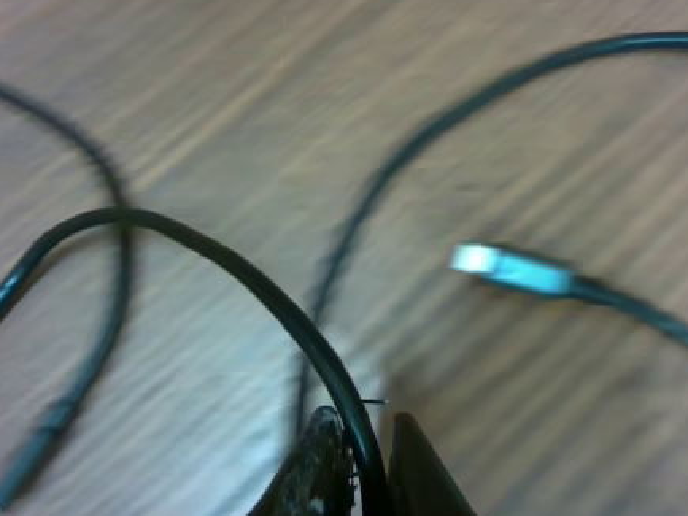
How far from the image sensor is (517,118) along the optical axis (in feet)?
0.531

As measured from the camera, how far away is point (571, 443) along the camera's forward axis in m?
0.138

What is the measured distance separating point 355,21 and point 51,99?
107mm

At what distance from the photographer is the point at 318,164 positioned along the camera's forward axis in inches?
6.49

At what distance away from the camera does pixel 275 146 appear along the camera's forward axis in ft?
0.551

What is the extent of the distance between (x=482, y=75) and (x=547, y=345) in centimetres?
8.9

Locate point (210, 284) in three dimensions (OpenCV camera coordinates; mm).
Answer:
(-40, 8, 159)

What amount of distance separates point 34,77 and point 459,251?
0.158 metres

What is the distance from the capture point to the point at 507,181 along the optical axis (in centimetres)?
15.7

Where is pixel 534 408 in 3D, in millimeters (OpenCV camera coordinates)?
(53, 42, 141)

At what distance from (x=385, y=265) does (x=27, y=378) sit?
0.365 feet

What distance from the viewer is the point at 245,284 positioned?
0.501 ft

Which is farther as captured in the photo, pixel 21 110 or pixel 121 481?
pixel 21 110

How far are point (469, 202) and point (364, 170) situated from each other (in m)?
0.034

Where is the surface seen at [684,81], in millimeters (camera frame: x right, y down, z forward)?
(111, -58, 159)

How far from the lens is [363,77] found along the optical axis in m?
0.171

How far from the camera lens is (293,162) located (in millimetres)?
166

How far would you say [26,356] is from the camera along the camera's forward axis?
6.29 inches

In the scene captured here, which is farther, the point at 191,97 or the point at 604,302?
the point at 191,97
